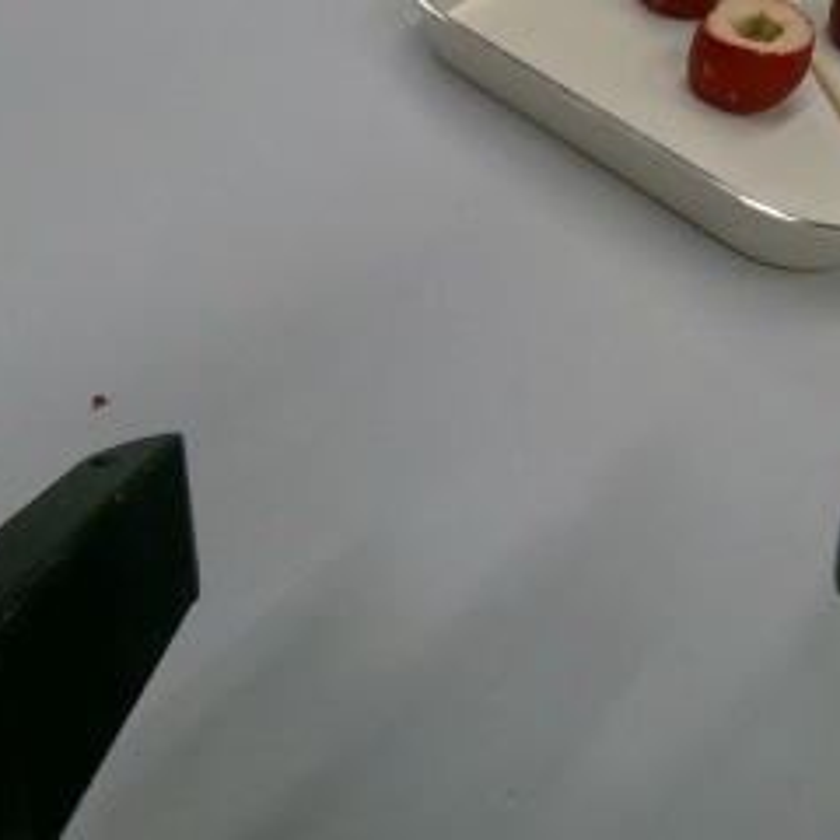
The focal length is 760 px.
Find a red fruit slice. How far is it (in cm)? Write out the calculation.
Pixel: (754, 36)
Endpoints: (691, 56), (810, 56)
Span in the image = 810 - 691 = 119 px
Physical span: about 2.8 cm
Distance from the camera = focal length * physical span / span in the image = 760 * 2.8 / 119 = 17.9 cm
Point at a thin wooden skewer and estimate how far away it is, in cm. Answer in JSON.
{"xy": [827, 78], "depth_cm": 20.7}
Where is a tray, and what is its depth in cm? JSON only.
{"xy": [764, 176], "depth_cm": 18.6}
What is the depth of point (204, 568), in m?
0.130
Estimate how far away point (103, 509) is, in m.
0.074
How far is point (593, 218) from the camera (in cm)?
17.9
